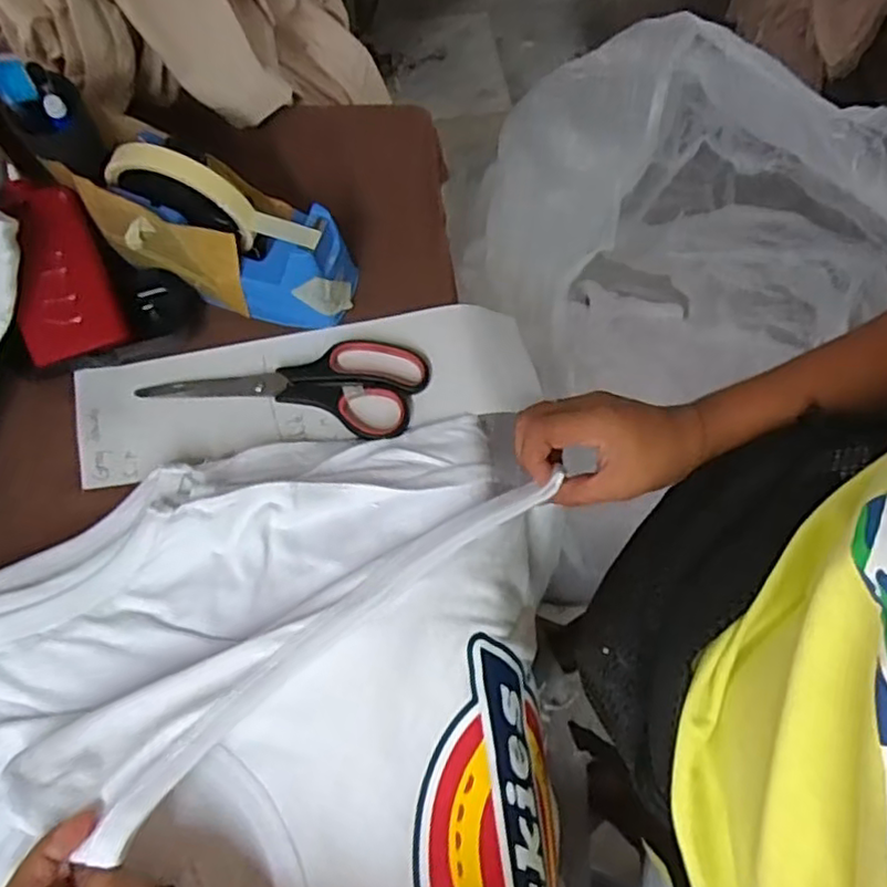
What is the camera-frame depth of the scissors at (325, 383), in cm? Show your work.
Opposite edges: (144, 387), (402, 433)
Actual span parallel to the image plane ≈ 17.3 cm
Apparent span = √((402 − 144)² + (433 − 387)²) = 262 px
Focal length ≈ 690 px
Distance = focal length × actual span ÷ apparent span = 690 × 17.3 ÷ 262 = 45.6 cm
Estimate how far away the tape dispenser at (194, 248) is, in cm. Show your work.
Opposite edges: (44, 161), (354, 298)
Actual span parallel to the image plane ≈ 21.3 cm
Apparent span = √((354 − 44)² + (298 − 161)²) = 339 px
Distance = focal length × actual span ÷ apparent span = 690 × 21.3 ÷ 339 = 43.4 cm
